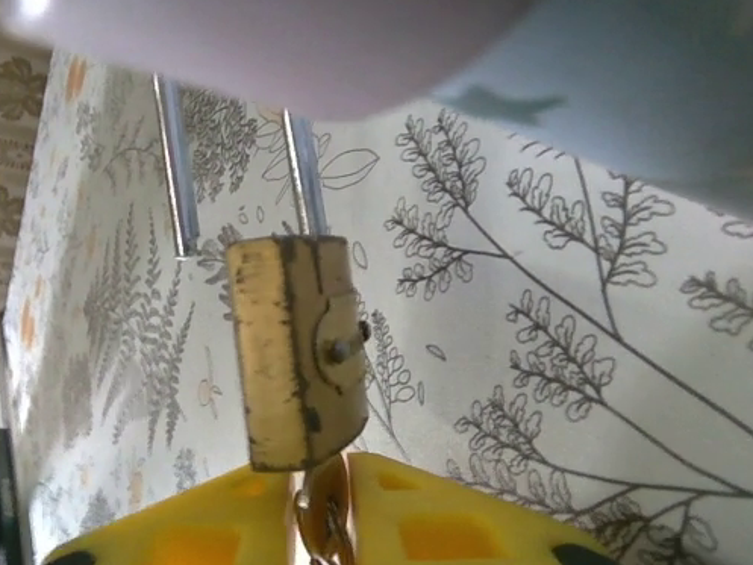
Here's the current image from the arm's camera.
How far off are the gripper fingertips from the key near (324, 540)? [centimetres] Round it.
About 1 centimetre from the key near (324, 540).
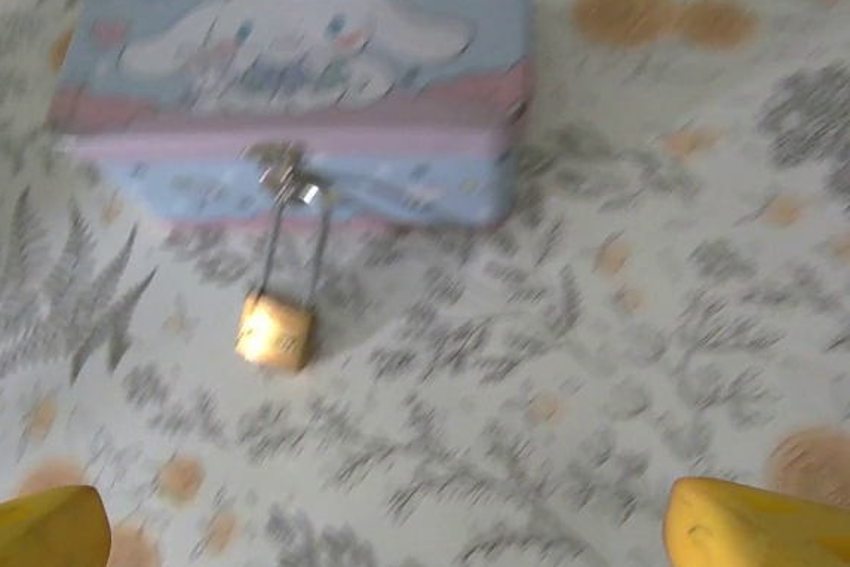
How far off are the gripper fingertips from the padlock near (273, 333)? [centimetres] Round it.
About 14 centimetres from the padlock near (273, 333).
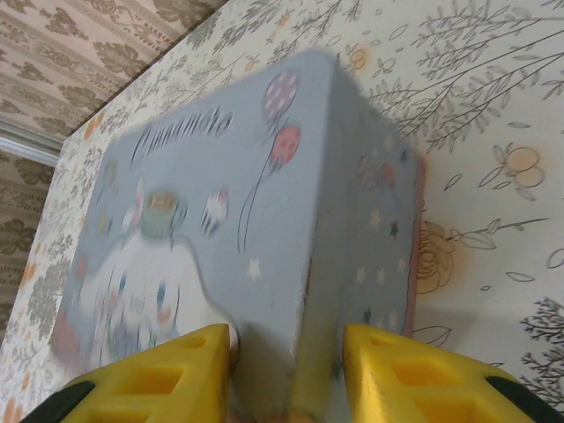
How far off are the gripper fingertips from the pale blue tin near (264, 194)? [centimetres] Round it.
About 4 centimetres from the pale blue tin near (264, 194).
